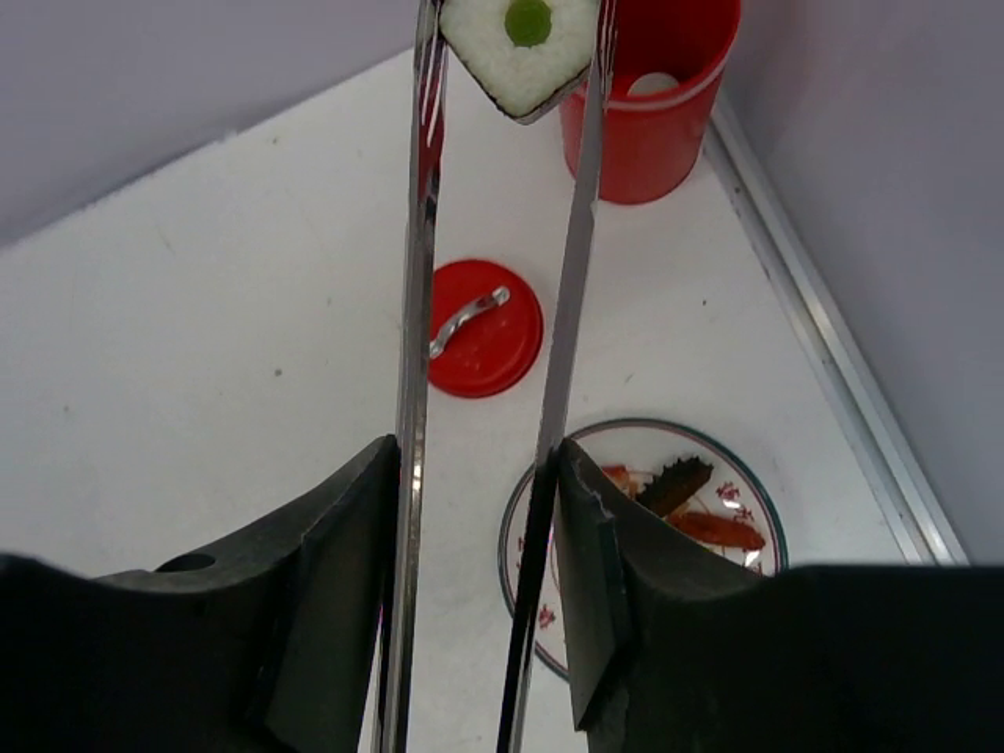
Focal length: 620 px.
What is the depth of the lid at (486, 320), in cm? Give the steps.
True size: about 10.4 cm
Edge pixels: (483, 396), (489, 261)
Size in the image = sqrt((489 - 483)^2 + (396 - 261)^2) = 135 px
Depth = focal length * true size / size in the image = 620 * 10.4 / 135 = 47.8 cm
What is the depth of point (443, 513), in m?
0.483
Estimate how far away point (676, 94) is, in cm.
33.3
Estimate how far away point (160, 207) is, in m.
0.553
